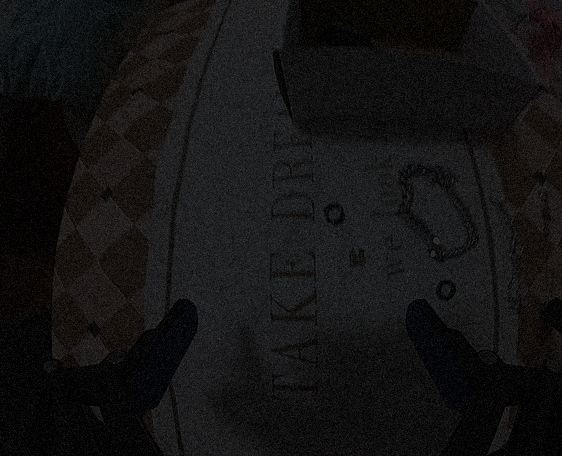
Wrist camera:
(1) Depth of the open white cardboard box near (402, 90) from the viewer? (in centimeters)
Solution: 14.0 cm
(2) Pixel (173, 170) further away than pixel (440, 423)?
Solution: yes
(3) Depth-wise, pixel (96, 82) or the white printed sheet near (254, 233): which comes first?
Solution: the white printed sheet near (254, 233)
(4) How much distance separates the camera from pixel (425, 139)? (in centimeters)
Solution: 17.0 cm
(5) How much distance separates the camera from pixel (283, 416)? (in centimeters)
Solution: 13.9 cm
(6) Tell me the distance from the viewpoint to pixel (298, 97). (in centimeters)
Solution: 16.1 cm
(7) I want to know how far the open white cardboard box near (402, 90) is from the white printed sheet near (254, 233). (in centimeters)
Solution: 13.5 cm
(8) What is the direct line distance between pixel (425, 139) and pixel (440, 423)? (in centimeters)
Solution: 20.5 cm
